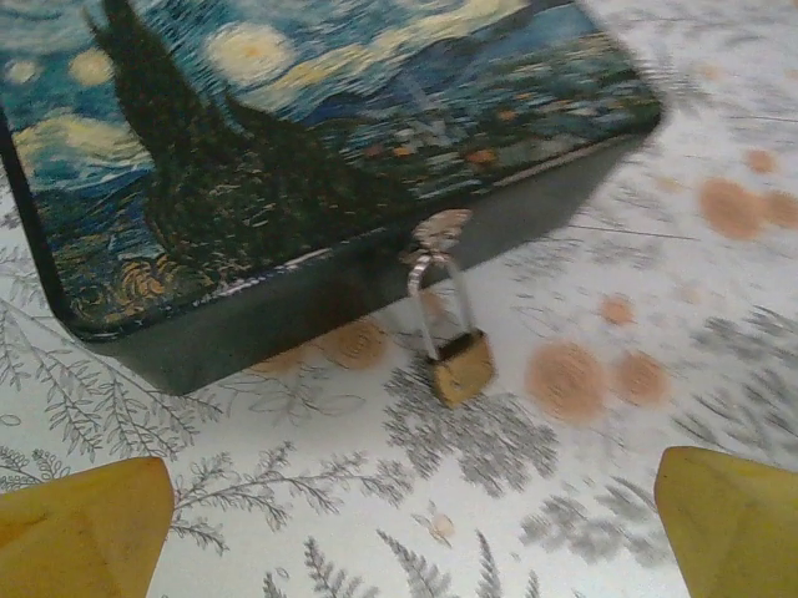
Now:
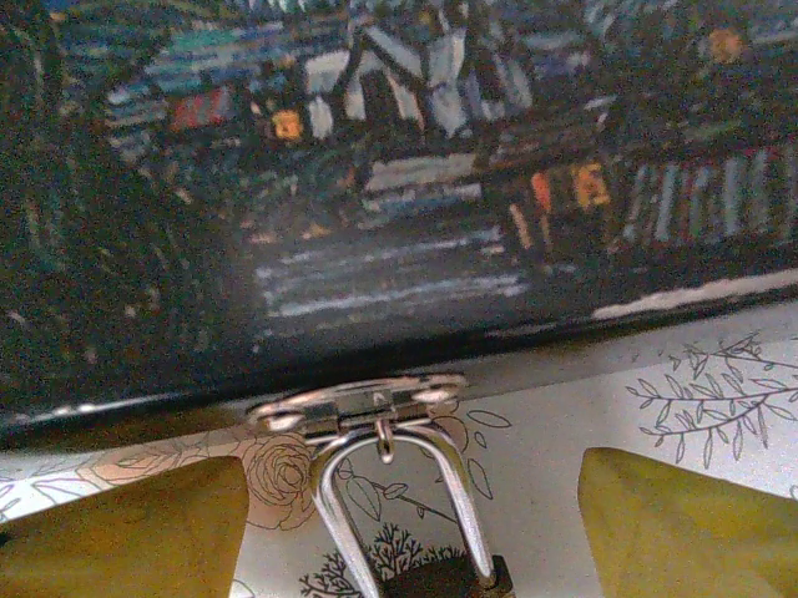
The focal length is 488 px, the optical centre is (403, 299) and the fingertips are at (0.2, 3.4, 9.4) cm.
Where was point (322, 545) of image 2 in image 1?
[390, 367]
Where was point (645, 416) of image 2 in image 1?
[513, 273]
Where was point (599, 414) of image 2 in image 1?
[495, 276]
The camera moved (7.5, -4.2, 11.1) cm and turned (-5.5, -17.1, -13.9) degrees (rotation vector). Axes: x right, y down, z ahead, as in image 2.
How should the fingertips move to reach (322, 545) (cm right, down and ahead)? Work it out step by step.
Same point in image 1: (390, 367)
Lens distortion: small
Corrected for the turn = (390, 367) rotated by (5.5, 17.1, 13.9) degrees = (526, 334)
Parallax in y = 334 - 545 = -211 px
Pixels from centre = 334 - 299 = 35 px
Depth = (focal length * move down - pixels from centre * move ahead) / parallax = (488 * (-4.2) - 35 * 11.1) / (-211) = (-2049.6 - 388.5) / (-211) = -2438.1 / (-211) = 11.6 cm
Right of the camera = (x - centre x) * depth / focal length = (322 - 403) * 11.6 / 488 = -1.9 cm
Down from the camera = (y - centre y) * depth / focal length = (545 - 299) * 11.6 / 488 = 5.8 cm
From the fingertips = (right, down, depth) - fingertips = (-1.9, 5.8, 11.6) - (0.2, 3.4, 9.4) = (-2.1, 2.4, 2.2) cm
Is that point where the fingertips would close? no
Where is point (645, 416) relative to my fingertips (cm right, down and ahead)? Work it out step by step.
Same point in image 1: (513, 273)
Lens distortion: small
Corrected for the turn = (513, 273) rotated by (5.5, 17.1, 13.9) degrees = (692, 270)
Parallax in y = 270 - 416 = -146 px
Pixels from centre = 270 - 299 = -29 px
Depth = (focal length * move down - pixels from centre * move ahead) / parallax = (488 * (-4.2) - (-29) * 11.1) / (-146) = (-2049.6 - (-321.9)) / (-146) = -1727.7 / (-146) = 11.8 cm
Right of the camera = (x - centre x) * depth / focal length = (645 - 403) * 11.8 / 488 = 5.9 cm
Down from the camera = (y - centre y) * depth / focal length = (416 - 299) * 11.8 / 488 = 2.8 cm
From the fingertips = (right, down, depth) - fingertips = (5.9, 2.8, 11.8) - (0.2, 3.4, 9.4) = (5.7, -0.6, 2.4) cm
Is that point where the fingertips would close? no
